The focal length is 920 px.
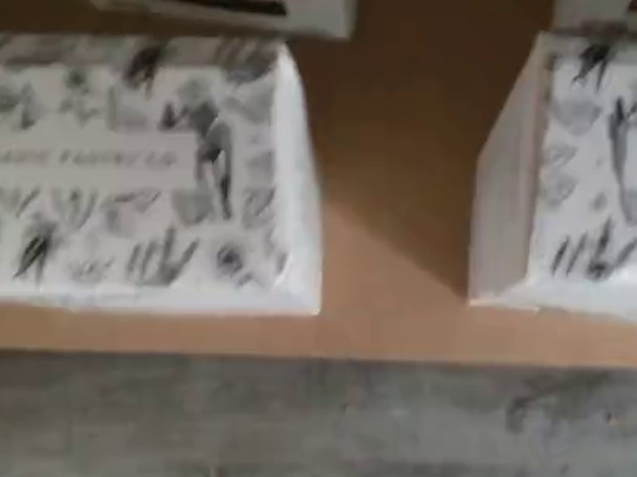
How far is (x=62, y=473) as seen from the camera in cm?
47.7

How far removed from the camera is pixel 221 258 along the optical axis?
9.09 inches

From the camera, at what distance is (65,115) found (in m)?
0.23

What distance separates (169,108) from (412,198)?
0.653 feet

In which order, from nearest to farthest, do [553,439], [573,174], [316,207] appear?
[573,174]
[316,207]
[553,439]

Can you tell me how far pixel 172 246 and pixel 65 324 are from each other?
0.20 m

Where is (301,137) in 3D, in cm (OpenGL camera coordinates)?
(-0.5, 2.9, -26.4)

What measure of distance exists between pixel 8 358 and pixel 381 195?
217 millimetres

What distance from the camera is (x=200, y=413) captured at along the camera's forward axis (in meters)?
0.48

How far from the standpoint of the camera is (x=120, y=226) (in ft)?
0.76

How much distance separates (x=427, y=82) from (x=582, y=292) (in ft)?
0.63

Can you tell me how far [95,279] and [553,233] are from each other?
11.4 centimetres

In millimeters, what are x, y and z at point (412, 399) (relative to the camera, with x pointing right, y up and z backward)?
(48, -83, -473)

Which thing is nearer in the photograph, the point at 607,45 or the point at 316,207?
the point at 607,45

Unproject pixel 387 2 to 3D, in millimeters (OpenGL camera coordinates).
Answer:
(32, 108, -425)

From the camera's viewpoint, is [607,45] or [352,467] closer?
[607,45]

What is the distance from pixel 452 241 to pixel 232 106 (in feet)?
0.66

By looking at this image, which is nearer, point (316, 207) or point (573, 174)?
point (573, 174)

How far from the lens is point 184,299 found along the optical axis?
270mm

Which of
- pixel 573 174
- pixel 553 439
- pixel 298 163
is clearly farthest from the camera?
pixel 553 439

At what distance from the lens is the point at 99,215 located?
233 millimetres

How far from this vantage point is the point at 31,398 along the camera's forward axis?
484 millimetres

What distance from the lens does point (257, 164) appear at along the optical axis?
22.9cm
